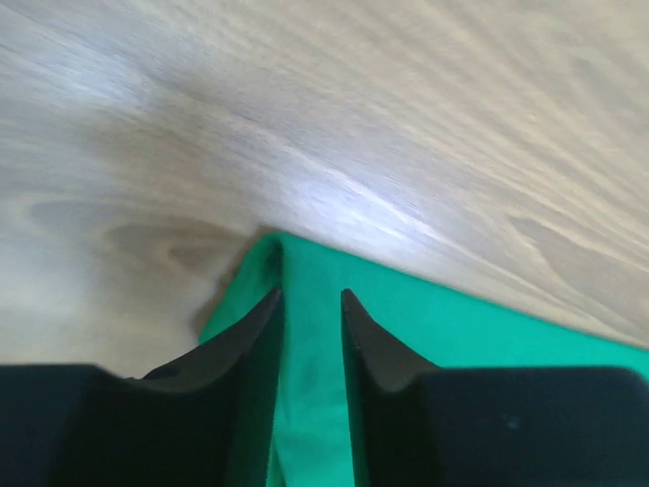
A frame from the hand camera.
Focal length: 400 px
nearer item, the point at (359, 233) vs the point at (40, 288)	the point at (40, 288)
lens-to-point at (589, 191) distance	252 millimetres
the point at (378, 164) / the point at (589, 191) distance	157 millimetres
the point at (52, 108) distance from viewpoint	135 millimetres
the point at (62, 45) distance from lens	131 millimetres
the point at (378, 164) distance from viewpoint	188 millimetres
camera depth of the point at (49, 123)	136 millimetres
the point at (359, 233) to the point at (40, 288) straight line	134 millimetres
